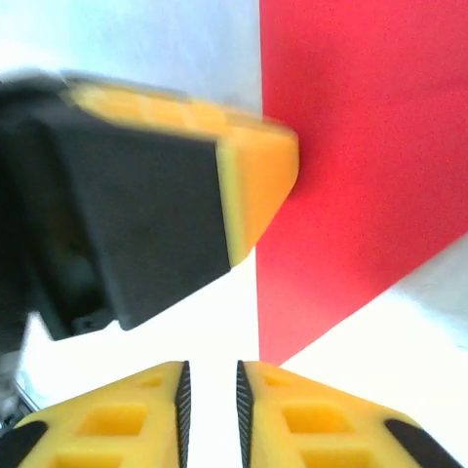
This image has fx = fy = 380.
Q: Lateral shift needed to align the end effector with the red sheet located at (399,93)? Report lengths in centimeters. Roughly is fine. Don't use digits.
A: five centimetres right
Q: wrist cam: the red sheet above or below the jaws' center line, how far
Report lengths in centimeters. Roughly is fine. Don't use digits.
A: six centimetres up
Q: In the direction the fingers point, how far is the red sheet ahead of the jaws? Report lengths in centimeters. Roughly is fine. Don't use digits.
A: three centimetres
